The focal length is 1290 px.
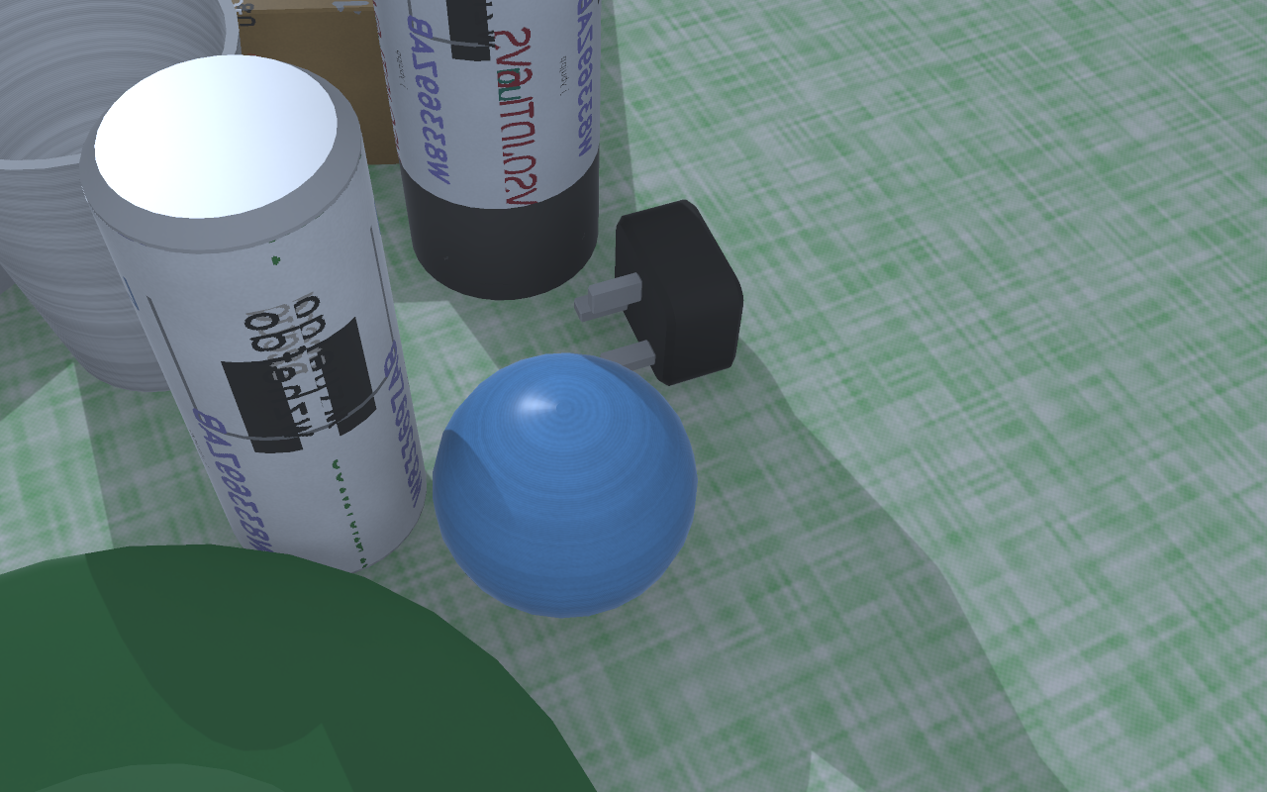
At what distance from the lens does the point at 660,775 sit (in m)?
0.311

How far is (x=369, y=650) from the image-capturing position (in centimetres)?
30.9

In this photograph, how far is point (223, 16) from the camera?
320mm

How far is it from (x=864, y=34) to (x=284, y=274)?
30.0 centimetres

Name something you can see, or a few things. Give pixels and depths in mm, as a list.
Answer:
- plug (670, 295): 351 mm

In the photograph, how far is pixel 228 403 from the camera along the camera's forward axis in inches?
10.71

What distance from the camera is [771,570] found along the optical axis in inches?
13.58

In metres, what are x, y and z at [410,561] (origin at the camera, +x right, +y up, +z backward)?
(-0.059, -0.044, -0.343)

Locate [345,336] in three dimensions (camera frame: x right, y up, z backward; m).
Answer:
(-0.060, 0.012, -0.268)

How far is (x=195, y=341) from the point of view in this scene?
0.256 metres

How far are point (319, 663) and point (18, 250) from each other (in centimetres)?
12.5

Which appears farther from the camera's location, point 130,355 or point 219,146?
point 130,355

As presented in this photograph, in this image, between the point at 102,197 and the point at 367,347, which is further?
the point at 367,347

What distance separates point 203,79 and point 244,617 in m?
0.131

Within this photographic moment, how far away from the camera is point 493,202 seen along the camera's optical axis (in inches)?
14.28

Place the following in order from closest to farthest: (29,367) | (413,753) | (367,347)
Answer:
(367,347), (413,753), (29,367)

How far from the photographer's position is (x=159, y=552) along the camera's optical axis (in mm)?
317

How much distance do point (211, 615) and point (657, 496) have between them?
114 millimetres
